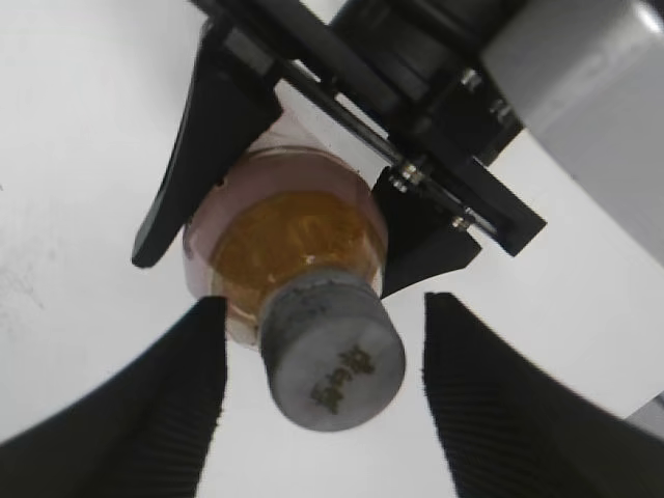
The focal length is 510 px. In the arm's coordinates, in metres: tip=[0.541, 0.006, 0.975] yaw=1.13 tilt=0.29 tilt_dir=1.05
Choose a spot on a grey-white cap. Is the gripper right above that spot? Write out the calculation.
Grey-white cap: pixel (332, 349)
Spot straight below the gripper: (329, 336)
Offset right in the image ~ -0.006 m
Offset up in the image ~ 0.013 m (measured in the arm's xy plane; from this camera angle, the point appears below the landing spot)
Image right, in the arm's axes = (cos(yaw), sin(yaw)) = (cos(1.13), sin(1.13)) = (0.427, 0.904)
Image up, in the arm's axes = (-sin(yaw), cos(yaw)) = (-0.904, 0.427)
Move = offset right * image right + offset up * image up = -0.006 * (0.427, 0.904) + 0.013 * (-0.904, 0.427) = (-0.014, 0.000) m
New position = tip + move = (0.541, 0.006) + (-0.014, 0.000) = (0.527, 0.006) m
Distance to move = sqrt((-0.014)**2 + 0.000**2) = 0.014 m
Lined up (within 0.02 m)? 0.014 < 0.02, so yes
